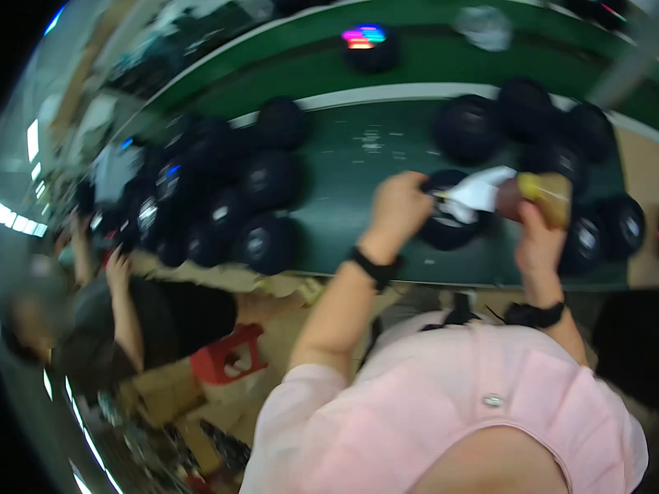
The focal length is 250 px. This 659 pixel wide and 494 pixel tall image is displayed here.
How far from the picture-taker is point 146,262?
0.770 metres

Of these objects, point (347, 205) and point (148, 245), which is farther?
point (148, 245)

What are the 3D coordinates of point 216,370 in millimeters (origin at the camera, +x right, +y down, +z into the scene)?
(-683, 700, 1245)

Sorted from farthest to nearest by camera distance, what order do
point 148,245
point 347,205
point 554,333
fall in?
point 148,245, point 347,205, point 554,333

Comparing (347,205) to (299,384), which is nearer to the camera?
(299,384)

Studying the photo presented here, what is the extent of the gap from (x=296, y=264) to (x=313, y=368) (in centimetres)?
30.8

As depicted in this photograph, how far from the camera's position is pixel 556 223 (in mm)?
208

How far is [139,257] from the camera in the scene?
0.800 meters

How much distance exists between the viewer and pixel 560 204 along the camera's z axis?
19.5cm

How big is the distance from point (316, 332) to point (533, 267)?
0.299 m

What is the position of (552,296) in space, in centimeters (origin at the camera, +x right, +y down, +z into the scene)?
(29.3, 6.8, 23.3)

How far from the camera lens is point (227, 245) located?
1.953 feet

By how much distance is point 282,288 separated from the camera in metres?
1.482

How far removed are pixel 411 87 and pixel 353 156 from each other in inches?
7.72

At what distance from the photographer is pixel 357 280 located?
32.3 centimetres

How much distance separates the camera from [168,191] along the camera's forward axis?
0.500 metres

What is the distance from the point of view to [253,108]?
21.37 inches

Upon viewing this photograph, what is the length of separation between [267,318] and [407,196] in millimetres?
1438

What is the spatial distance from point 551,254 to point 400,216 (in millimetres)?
213

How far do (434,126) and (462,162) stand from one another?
0.294 ft

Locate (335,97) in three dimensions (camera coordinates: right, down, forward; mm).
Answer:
(2, -325, 485)

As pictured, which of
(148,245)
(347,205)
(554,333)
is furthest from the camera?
(148,245)
